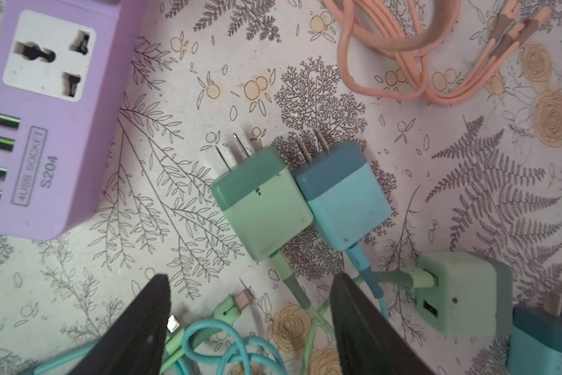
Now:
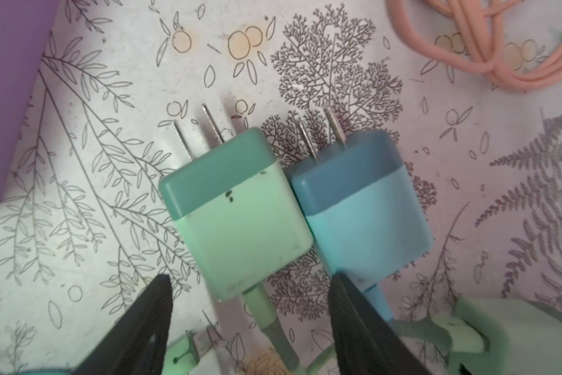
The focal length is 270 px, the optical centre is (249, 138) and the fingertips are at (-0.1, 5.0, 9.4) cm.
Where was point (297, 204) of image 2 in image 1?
[301, 193]
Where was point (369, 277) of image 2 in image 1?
[352, 238]
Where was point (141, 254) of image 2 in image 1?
[194, 241]
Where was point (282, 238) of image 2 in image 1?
[293, 216]
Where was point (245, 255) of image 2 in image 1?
[271, 229]
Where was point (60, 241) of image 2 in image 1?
[137, 236]
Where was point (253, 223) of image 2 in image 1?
[274, 208]
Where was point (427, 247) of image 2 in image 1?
[387, 216]
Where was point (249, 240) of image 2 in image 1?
[272, 219]
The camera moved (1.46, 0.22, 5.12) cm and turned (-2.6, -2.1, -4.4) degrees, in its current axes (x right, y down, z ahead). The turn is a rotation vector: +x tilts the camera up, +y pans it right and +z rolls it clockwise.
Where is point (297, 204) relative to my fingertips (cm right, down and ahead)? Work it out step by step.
Same point in image 1: (301, 193)
Lens distortion: small
Corrected for the turn = (301, 193) rotated by (2.6, 2.1, 4.4) degrees = (307, 185)
Disparity in y = 185 - 204 = -19 px
Pixels from centre = 185 - 138 = 47 px
Depth = (focal length * move down - pixels from centre * move ahead) / disparity = (270 * 0.22 - 47 * 5.12) / (-19) = (59.4 - 240.64) / (-19) = -181.24 / (-19) = 9.5 cm
Right of the camera = (x - centre x) * depth / focal length = (297 - 249) * 9.5 / 270 = 1.7 cm
Down from the camera = (y - centre y) * depth / focal length = (204 - 138) * 9.5 / 270 = 2.3 cm
Offset = (right, down, depth) - fingertips = (1.7, 2.3, 9.5) - (-0.1, 5.0, 9.4) = (1.8, -2.7, 0.1) cm
Between the fingers? no
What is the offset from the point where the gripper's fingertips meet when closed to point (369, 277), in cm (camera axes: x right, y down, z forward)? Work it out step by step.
Same point in image 1: (352, 238)
Lens distortion: small
Corrected for the turn = (352, 238) rotated by (2.6, 2.1, 4.4) degrees = (354, 234)
Disparity in y = 234 - 277 = -43 px
Pixels from centre = 234 - 138 = 96 px
Depth = (focal length * move down - pixels from centre * move ahead) / disparity = (270 * 0.22 - 96 * 5.12) / (-43) = (59.4 - 491.52) / (-43) = -432.12 / (-43) = 10.0 cm
Right of the camera: about 4.5 cm
Down from the camera: about 4.9 cm
Offset = (right, down, depth) - fingertips = (4.5, 4.9, 10.0) - (-0.1, 5.0, 9.4) = (4.6, -0.1, 0.6) cm
Between the fingers? maybe
